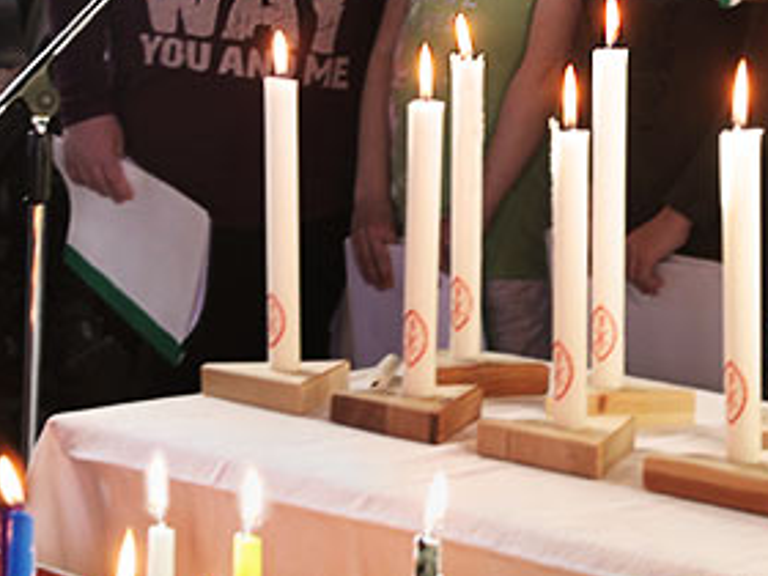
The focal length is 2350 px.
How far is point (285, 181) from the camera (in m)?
1.917
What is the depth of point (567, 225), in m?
1.726
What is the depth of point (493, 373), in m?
1.971
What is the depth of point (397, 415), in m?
1.878
